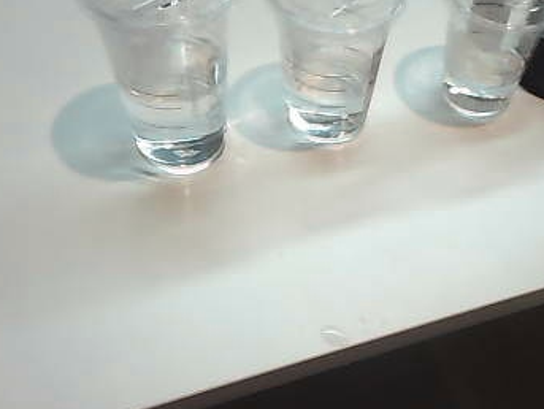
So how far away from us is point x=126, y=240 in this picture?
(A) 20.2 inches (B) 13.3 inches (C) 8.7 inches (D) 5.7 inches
A
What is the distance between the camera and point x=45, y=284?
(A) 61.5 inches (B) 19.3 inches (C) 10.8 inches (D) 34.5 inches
B
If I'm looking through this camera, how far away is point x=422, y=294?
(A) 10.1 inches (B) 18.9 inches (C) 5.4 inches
B
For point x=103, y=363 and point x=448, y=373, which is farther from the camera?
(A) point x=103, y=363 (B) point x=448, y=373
B
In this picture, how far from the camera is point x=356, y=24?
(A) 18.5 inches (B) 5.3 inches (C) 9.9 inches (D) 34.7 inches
A
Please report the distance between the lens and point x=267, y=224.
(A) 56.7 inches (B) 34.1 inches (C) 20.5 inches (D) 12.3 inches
C
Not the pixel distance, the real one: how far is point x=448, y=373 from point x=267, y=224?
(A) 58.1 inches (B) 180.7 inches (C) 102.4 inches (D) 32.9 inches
D
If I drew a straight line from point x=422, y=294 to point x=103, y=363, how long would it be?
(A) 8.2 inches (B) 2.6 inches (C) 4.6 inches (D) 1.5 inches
A
